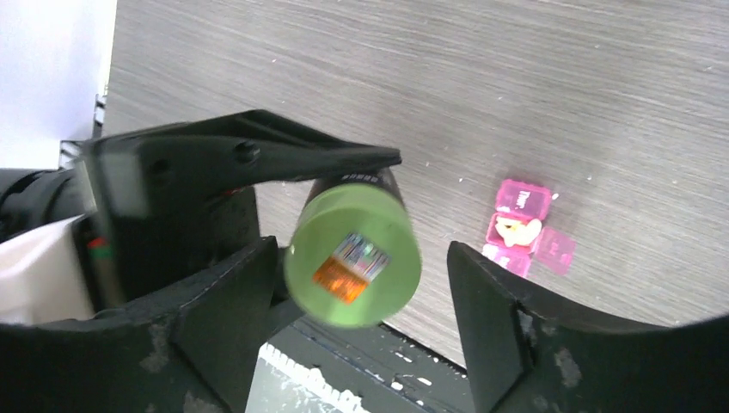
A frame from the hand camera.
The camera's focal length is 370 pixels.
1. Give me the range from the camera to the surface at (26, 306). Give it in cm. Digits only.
10
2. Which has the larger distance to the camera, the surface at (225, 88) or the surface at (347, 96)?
surface at (225, 88)
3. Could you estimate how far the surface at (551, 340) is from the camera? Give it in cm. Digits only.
7
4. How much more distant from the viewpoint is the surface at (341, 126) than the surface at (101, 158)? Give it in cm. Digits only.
28
